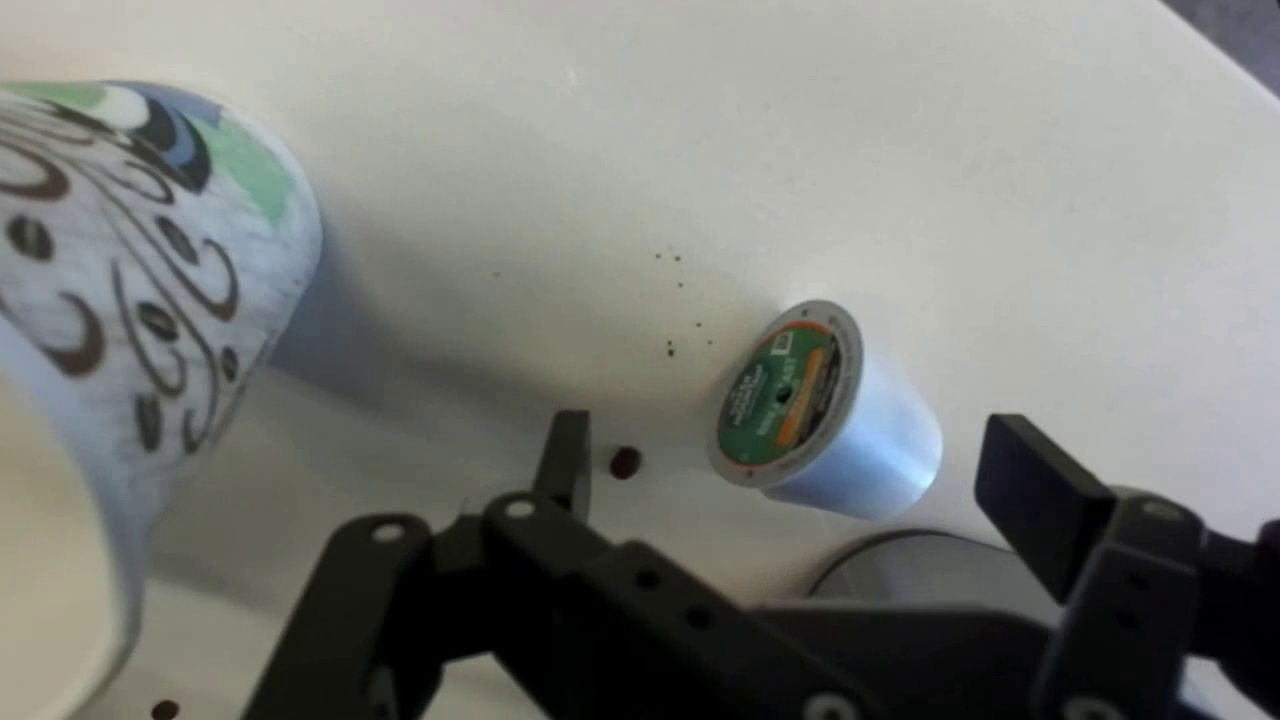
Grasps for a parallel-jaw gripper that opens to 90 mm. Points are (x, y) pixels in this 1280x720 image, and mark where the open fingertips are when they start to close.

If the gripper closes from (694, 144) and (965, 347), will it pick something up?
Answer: No

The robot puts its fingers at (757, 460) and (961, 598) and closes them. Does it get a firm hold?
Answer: No

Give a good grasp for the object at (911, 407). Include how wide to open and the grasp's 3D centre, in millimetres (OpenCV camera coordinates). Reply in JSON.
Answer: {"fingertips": [[714, 328], [946, 496]], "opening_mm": 85, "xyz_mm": [50, 14, 188]}

